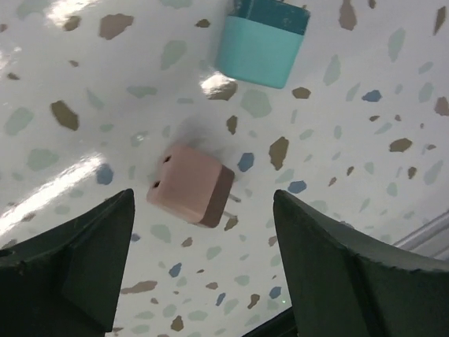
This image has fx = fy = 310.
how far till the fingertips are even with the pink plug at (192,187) 2.9 centimetres
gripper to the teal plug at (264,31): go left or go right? Right
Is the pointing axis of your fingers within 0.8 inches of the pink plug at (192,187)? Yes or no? No
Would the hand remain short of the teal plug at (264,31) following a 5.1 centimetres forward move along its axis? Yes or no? Yes
